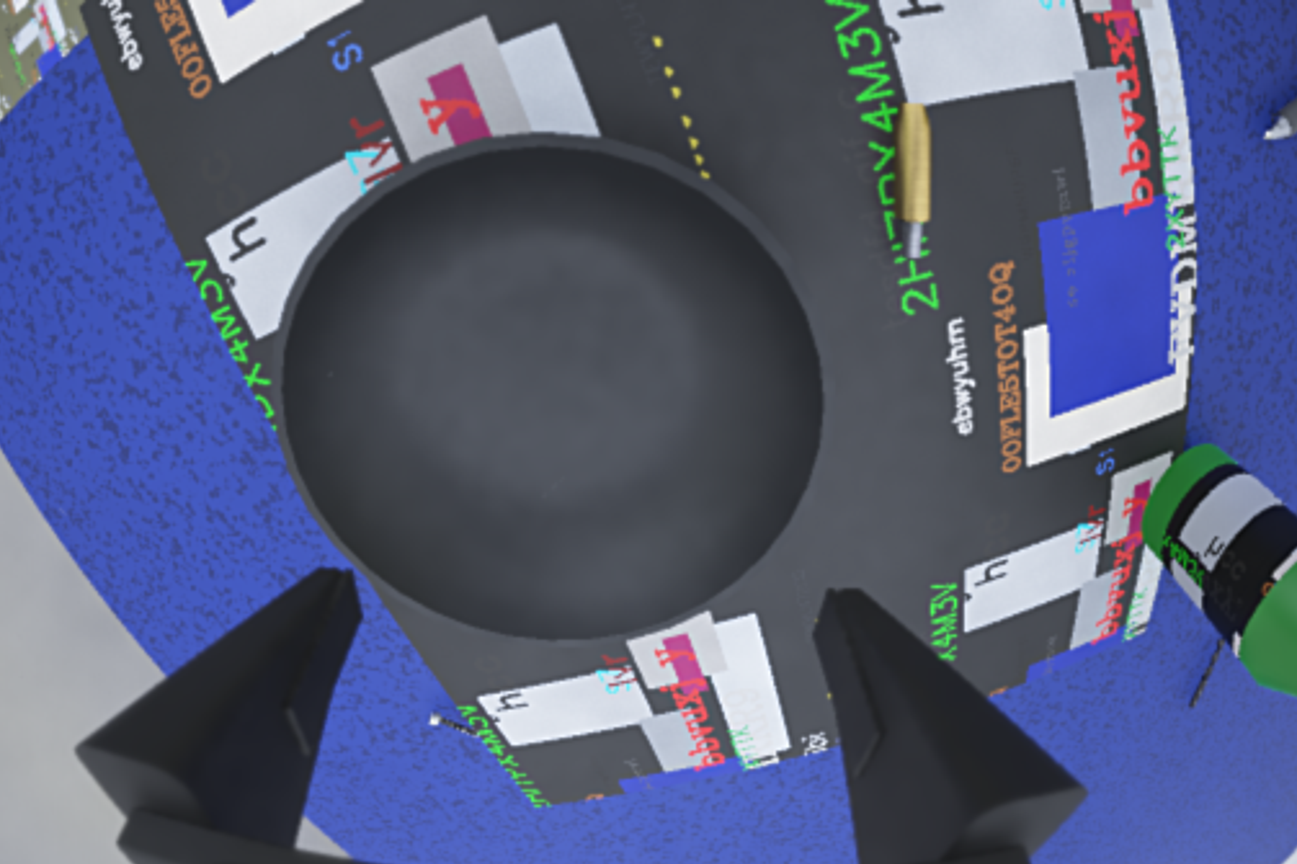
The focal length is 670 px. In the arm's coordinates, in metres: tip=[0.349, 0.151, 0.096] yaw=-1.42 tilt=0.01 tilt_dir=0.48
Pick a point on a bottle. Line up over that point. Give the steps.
Bottle: pixel (1264, 584)
Spot straight below the gripper: (599, 377)
Error right in the image ≈ 0.217 m
Error up in the image ≈ -0.025 m
Image right, in the arm's axes = (cos(yaw), sin(yaw)) = (cos(-1.42), sin(-1.42)) = (0.150, -0.989)
Image up, in the arm's axes = (-sin(yaw), cos(yaw)) = (0.989, 0.150)
Move = error right × image right + error up × image up = 0.217 × (0.150, -0.989) + (-0.025) × (0.989, 0.150) = (0.008, -0.218) m
Target = tip + move = (0.349, 0.151) + (0.008, -0.218) = (0.357, -0.067) m
Distance to move = √(0.008² + (-0.218)²) = 0.218 m
Lined up already (within 0.02 m)? 0.218 ≥ 0.02, so no
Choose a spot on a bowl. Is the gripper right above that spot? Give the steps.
Bowl: pixel (553, 390)
Spot straight below the gripper: (599, 377)
Error right in the image ≈ -0.012 m
Error up in the image ≈ -0.004 m
Image right, in the arm's axes = (cos(yaw), sin(yaw)) = (cos(-1.42), sin(-1.42)) = (0.150, -0.989)
Image up, in the arm's axes = (-sin(yaw), cos(yaw)) = (0.989, 0.150)
Move = error right × image right + error up × image up = -0.012 × (0.150, -0.989) + (-0.004) × (0.989, 0.150) = (-0.006, 0.011) m
Target = tip + move = (0.349, 0.151) + (-0.006, 0.011) = (0.343, 0.162) m
Distance to move = √((-0.006)² + 0.011²) = 0.013 m
Lined up (within 0.02 m)? 0.013 < 0.02, so yes
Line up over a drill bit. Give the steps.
Drill bit: pixel (1208, 674)
Spot straight below the gripper: (599, 377)
Error right in the image ≈ 0.352 m
Error up in the image ≈ -0.148 m
Image right, in the arm's axes = (cos(yaw), sin(yaw)) = (cos(-1.42), sin(-1.42)) = (0.150, -0.989)
Image up, in the arm's axes = (-sin(yaw), cos(yaw)) = (0.989, 0.150)
Move = error right × image right + error up × image up = 0.352 × (0.150, -0.989) + (-0.148) × (0.989, 0.150) = (-0.094, -0.370) m
Target = tip + move = (0.349, 0.151) + (-0.094, -0.370) = (0.255, -0.219) m
Distance to move = √((-0.094)² + (-0.370)²) = 0.382 m
Lined up already (within 0.02 m)? 0.382 ≥ 0.02, so no
